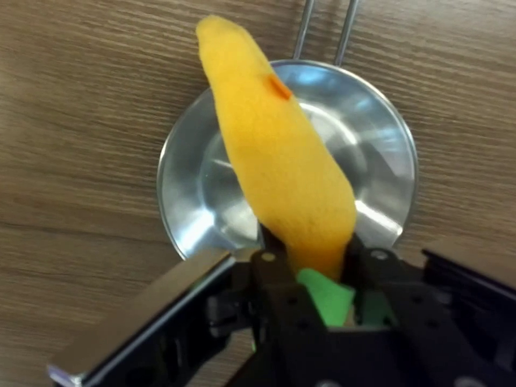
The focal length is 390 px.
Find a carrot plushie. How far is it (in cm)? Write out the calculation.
Location: (282, 156)
Edge pixels: (235, 173), (311, 123)
Span in the image = √((311 − 235)² + (173 − 123)²) = 91 px
Actual span ≈ 3.5 cm
Distance = focal length × actual span ÷ span in the image = 390 × 3.5 ÷ 91 = 15.0 cm
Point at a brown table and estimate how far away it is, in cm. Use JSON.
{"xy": [11, 162], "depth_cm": 24.5}
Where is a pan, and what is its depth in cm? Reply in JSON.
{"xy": [210, 226], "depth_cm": 24.8}
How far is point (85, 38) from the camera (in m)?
0.22
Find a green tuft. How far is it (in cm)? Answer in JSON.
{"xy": [327, 295], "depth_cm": 9.9}
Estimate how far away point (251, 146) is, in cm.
15.1
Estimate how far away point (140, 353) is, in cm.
8.6
